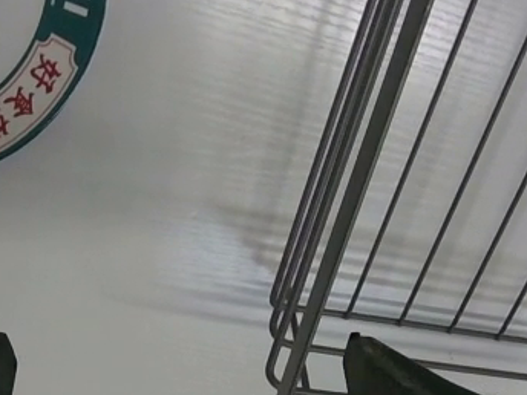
Query: Looking at the gripper, is the rack at pixel (x=489, y=219) off to its left or its right? Tell me briefly.
Result: Right, no doubt.
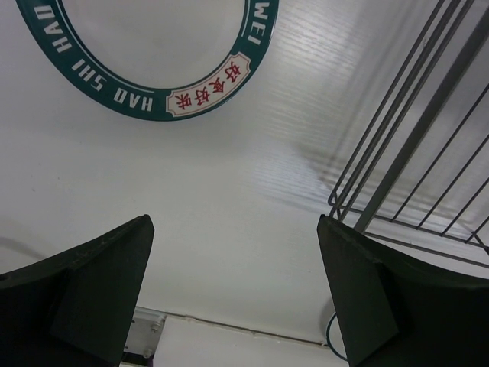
Query: Looking at the gripper, is the rack at pixel (x=418, y=213) off to its left or its right? Tell me briefly.
Result: Right, no doubt.
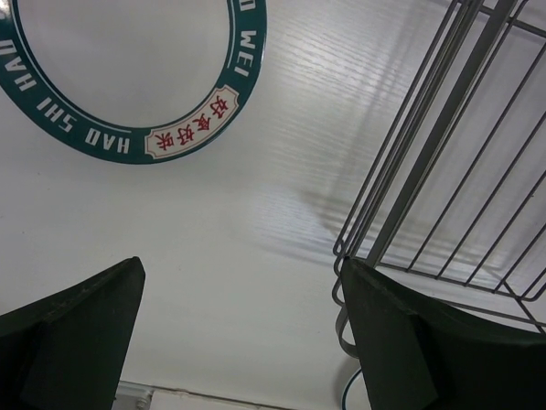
Query: Looking at the gripper, is the rack at pixel (x=497, y=264) off to its left or its right? Tell me briefly.
Result: Right, no doubt.
